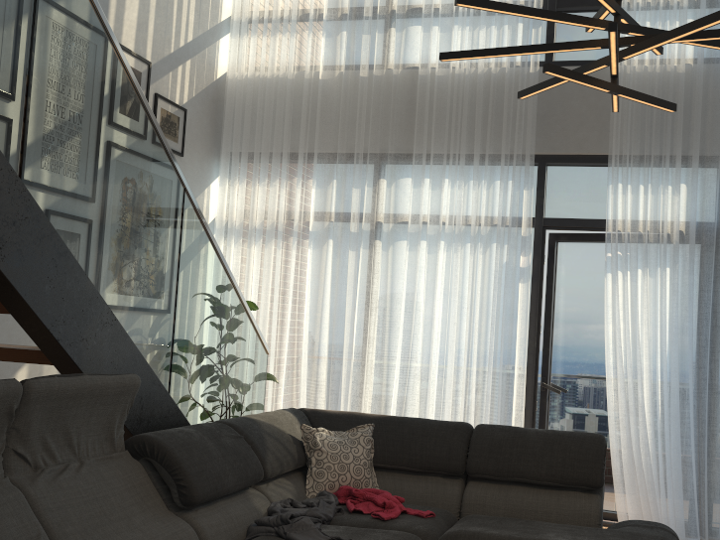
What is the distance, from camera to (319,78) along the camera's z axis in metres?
6.33

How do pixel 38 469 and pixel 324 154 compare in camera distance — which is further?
pixel 324 154

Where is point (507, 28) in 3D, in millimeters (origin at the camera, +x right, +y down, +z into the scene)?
(1027, -1681, 6132)

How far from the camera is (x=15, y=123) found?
2781 mm

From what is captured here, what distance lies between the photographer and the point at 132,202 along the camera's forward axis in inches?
135

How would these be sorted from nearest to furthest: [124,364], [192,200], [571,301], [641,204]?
[124,364], [192,200], [641,204], [571,301]

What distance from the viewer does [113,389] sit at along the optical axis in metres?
3.00

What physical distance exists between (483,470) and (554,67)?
2185 mm

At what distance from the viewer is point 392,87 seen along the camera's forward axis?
20.8 feet

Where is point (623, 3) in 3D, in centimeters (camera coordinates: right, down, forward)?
(174, -176, 579)

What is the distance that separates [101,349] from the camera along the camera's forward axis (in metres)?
3.19

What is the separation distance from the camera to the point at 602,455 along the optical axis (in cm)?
409

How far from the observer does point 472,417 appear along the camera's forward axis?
5831mm

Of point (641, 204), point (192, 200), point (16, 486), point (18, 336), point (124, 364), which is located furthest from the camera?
point (641, 204)

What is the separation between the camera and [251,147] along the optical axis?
21.4 feet

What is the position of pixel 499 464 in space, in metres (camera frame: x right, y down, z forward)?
(0.66, 0.92, 4.15)

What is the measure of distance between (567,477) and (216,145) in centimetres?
381

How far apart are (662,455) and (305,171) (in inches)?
121

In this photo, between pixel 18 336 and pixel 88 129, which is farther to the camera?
pixel 18 336

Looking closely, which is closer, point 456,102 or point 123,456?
point 123,456

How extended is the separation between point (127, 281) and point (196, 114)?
3138 millimetres

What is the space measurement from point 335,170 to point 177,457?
3564mm

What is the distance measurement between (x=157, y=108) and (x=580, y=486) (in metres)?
3.57
